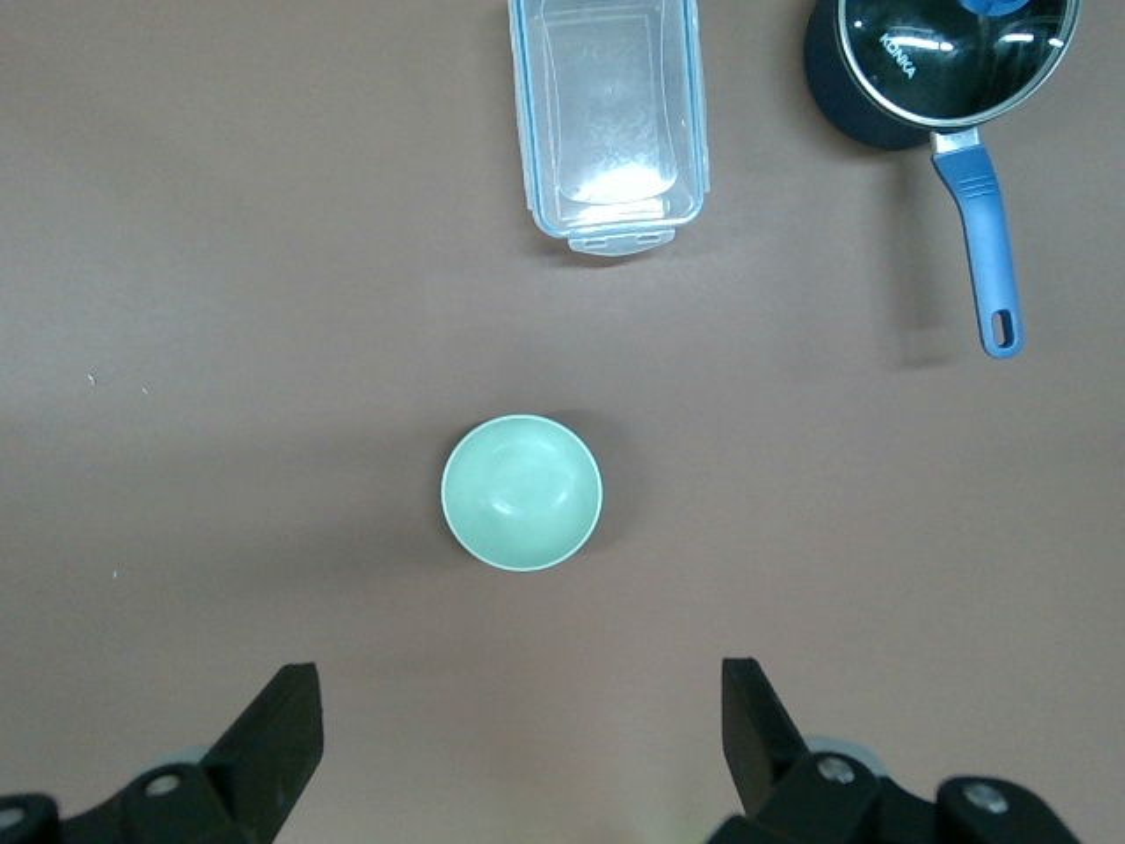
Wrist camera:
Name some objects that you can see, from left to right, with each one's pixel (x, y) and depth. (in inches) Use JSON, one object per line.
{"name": "mint green bowl", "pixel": [521, 493], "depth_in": 24.2}
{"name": "clear plastic food container", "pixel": [610, 94], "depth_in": 20.6}
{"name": "blue saucepan with lid", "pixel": [895, 74], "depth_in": 19.5}

